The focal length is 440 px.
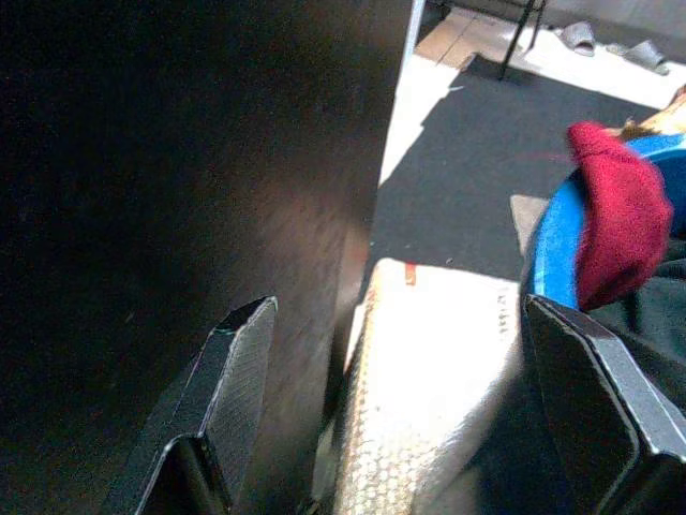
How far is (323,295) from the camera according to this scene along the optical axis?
28.2cm

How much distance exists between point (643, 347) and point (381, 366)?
322mm

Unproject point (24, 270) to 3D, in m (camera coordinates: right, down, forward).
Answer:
(-0.058, 0.002, 0.079)

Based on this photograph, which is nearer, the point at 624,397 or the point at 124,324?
the point at 624,397

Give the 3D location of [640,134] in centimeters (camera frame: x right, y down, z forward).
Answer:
(62.2, -26.3, 92.9)

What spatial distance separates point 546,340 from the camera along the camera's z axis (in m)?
0.10

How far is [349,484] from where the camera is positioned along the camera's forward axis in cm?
38.0

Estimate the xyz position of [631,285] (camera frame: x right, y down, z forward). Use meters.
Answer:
(0.119, 0.011, 0.182)

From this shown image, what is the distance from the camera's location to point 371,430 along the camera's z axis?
425mm

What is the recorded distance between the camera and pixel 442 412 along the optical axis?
45.5cm

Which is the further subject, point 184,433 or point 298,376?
point 298,376

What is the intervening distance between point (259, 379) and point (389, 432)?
0.36 meters

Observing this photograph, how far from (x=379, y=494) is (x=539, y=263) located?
0.32 metres

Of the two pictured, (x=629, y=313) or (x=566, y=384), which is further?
(x=629, y=313)

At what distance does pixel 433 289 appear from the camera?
558 millimetres

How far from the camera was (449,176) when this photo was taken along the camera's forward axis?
1051 mm

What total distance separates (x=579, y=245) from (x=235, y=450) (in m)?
0.14

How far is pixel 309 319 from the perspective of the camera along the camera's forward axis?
0.873 ft

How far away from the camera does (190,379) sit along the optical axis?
0.08m

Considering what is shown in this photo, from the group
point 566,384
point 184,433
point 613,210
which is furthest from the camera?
point 613,210

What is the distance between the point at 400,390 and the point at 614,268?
327 millimetres

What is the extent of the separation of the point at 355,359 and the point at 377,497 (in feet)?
0.51

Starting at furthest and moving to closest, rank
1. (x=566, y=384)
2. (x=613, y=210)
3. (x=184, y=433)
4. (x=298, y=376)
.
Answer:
(x=298, y=376) > (x=613, y=210) > (x=566, y=384) > (x=184, y=433)
